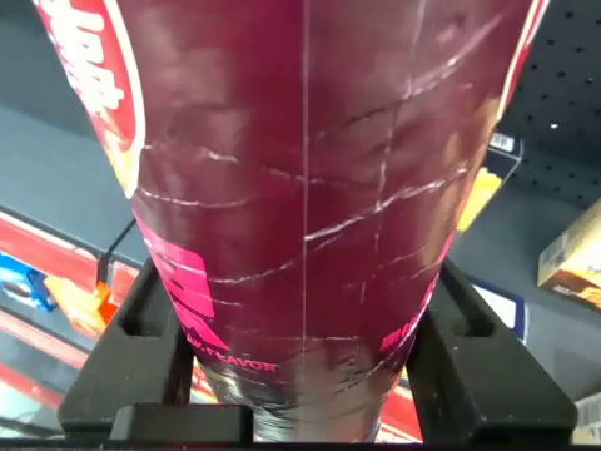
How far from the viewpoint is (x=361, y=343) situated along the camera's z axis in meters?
0.077

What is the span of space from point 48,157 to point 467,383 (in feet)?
1.612

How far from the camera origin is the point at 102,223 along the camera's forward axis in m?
0.394

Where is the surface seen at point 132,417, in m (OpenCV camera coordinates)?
(-0.027, 0.030, 0.062)

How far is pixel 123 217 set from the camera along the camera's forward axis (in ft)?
1.318

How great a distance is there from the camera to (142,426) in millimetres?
61

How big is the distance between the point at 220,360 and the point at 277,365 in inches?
0.49

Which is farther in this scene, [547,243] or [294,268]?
[547,243]

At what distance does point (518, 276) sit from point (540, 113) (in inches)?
6.62

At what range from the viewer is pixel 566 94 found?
41.7 cm

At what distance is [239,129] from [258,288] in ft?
0.091

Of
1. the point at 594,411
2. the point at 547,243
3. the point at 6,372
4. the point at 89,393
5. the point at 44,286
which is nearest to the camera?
the point at 89,393

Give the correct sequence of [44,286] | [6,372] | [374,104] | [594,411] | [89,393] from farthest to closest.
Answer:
[6,372] > [44,286] > [594,411] > [89,393] > [374,104]

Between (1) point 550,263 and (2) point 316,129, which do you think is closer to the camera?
(2) point 316,129

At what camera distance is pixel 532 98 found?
42.9 centimetres

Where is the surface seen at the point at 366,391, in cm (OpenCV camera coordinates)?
(1.4, 3.7, 9.3)

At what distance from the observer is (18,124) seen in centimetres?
46.1

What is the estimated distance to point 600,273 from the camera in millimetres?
369

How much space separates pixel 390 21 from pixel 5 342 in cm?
130.3

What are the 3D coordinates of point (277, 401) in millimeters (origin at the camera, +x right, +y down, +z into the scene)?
(-5, 38, 89)

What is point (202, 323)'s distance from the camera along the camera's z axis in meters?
0.075

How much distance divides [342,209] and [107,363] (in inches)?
2.15

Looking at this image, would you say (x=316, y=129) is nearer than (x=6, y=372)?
Yes
